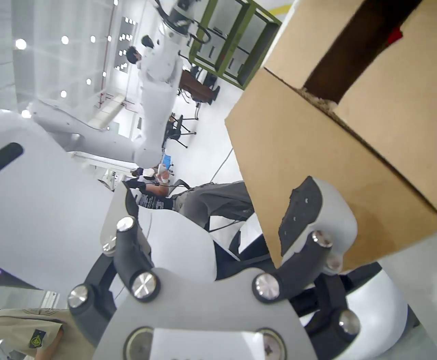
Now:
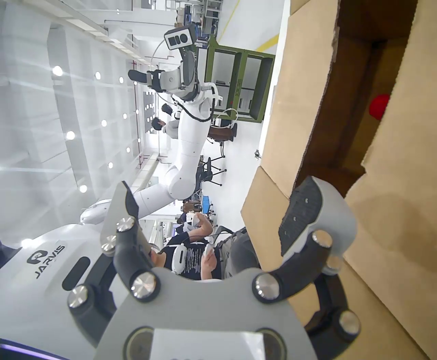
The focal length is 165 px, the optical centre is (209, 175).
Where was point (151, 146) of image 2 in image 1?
[118, 86]
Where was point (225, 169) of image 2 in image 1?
[195, 132]
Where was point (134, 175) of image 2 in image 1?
[90, 113]
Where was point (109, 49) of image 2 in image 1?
out of view
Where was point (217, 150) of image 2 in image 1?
[191, 111]
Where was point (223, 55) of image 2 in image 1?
[229, 0]
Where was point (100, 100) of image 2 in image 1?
[67, 11]
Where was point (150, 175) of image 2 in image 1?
[110, 118]
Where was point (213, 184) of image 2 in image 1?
[179, 144]
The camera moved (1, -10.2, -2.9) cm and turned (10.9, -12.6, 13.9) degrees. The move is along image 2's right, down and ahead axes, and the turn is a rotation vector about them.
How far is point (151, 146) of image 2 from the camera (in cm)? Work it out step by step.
Same point in image 1: (118, 86)
Lens distortion: small
Corrected for the turn = (118, 86) rotated by (-10.9, 12.6, -13.9) degrees = (153, 145)
Disparity in x = 153 - 151 = 2 px, too small to triangulate
Depth ~ 642.1 cm
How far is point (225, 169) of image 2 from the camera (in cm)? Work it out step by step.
Same point in image 1: (195, 132)
Lens distortion: small
Corrected for the turn = (195, 132) rotated by (-10.9, 12.6, -13.9) degrees = (225, 164)
Disparity in y = 164 - 169 = -5 px, too small to triangulate
Depth ~ 359.4 cm
